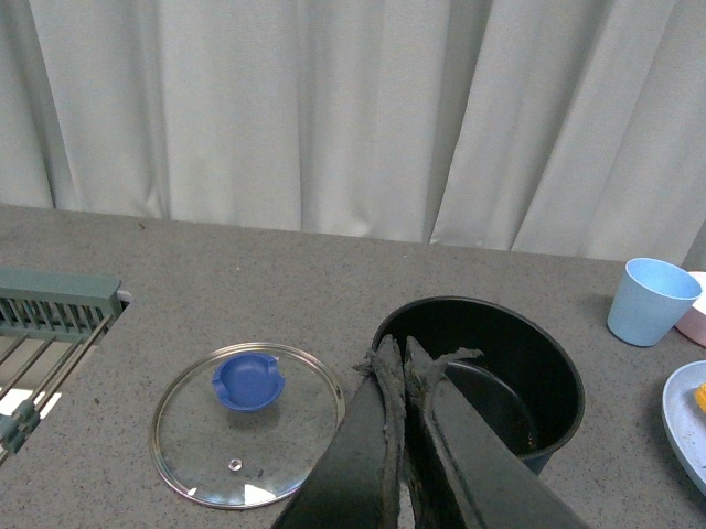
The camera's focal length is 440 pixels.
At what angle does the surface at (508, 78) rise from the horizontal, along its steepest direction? ~89 degrees
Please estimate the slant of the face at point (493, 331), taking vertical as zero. ~4 degrees
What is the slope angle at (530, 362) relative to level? ~85 degrees
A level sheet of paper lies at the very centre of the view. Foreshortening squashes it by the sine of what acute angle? ~34 degrees
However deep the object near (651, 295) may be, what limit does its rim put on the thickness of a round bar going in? ~2.8 in
